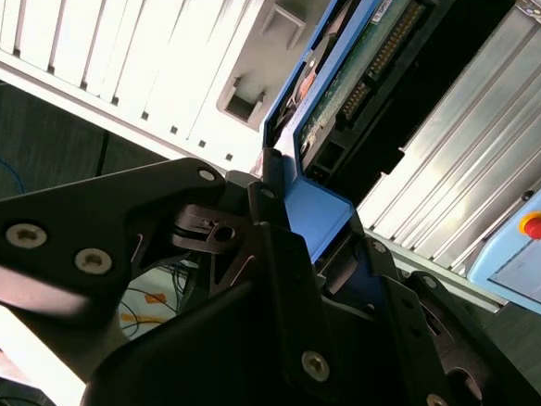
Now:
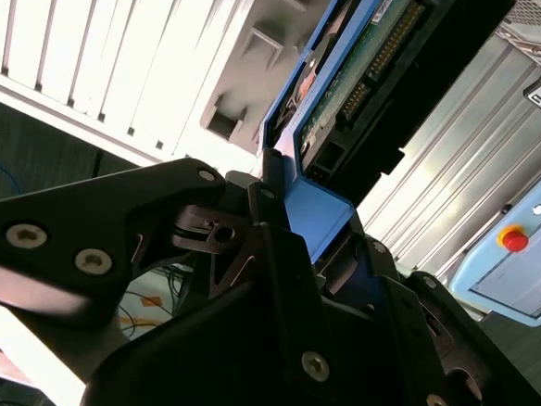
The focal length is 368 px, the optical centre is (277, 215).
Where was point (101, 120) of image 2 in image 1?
[115, 103]
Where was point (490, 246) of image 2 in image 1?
[511, 233]
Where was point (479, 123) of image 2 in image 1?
[501, 107]
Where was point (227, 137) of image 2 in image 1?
[245, 120]
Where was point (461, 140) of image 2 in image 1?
[483, 124]
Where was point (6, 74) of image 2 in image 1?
[17, 55]
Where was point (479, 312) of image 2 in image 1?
[495, 304]
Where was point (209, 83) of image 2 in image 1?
[226, 67]
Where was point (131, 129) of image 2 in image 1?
[145, 113]
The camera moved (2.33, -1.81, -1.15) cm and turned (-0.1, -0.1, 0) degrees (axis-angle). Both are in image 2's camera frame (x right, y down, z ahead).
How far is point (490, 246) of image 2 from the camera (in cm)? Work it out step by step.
Same point in image 1: (511, 233)
Lens distortion: small
With the camera's turn undone = (511, 233) rotated by (0.1, 0.1, 0) degrees = (512, 232)
Disparity in x = 512 - 490 = 22 px
Pixels from centre = 512 - 277 = 235 px
Depth = (focal length * move right - pixels from centre * move ahead) / disparity = (368 * 2.33 - 235 * (-1.15)) / 22 = (857.44 - (-270.25)) / 22 = 1127.69 / 22 = 51.3 cm
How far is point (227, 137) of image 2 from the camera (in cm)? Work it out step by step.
Same point in image 1: (245, 120)
Lens distortion: small
With the camera's turn undone = (245, 120) rotated by (0.1, 0.1, 0) degrees = (246, 119)
Disparity in x = 246 - 227 = 19 px
Pixels from centre = 246 - 277 = -31 px
Depth = (focal length * move right - pixels from centre * move ahead) / disparity = (368 * 2.33 - (-31) * (-1.15)) / 19 = (857.44 - 35.65) / 19 = 821.79 / 19 = 43.3 cm
